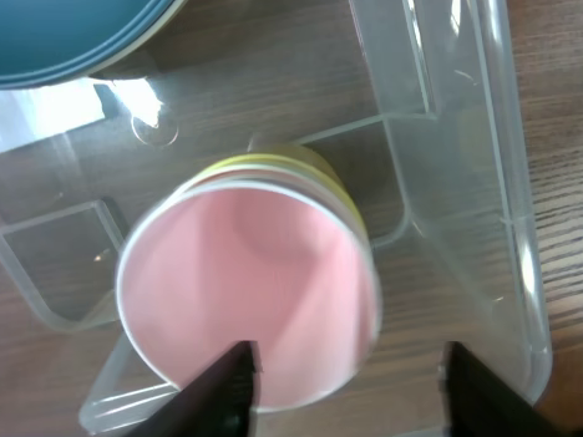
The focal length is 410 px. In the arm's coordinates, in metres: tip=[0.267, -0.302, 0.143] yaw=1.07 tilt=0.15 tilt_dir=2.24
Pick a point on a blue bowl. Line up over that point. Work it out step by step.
Blue bowl: at (33, 36)
Where the gripper would land: (336, 194)
Offset right in the image ~ -0.134 m
Offset up in the image ~ 0.080 m
Image right, in the arm's axes = (cos(yaw), sin(yaw)) = (cos(1.07), sin(1.07)) = (0.480, 0.877)
Image up, in the arm's axes = (-sin(yaw), cos(yaw)) = (-0.877, 0.480)
Move = offset right * image right + offset up * image up = -0.134 * (0.480, 0.877) + 0.080 * (-0.877, 0.480) = (-0.134, -0.079) m
New position = tip + move = (0.267, -0.302) + (-0.134, -0.079) = (0.133, -0.381) m
Length of the move = sqrt((-0.134)**2 + (-0.079)**2) = 0.156 m
Lined up before moving (within 0.02 m)? 0.156 >= 0.02, so no
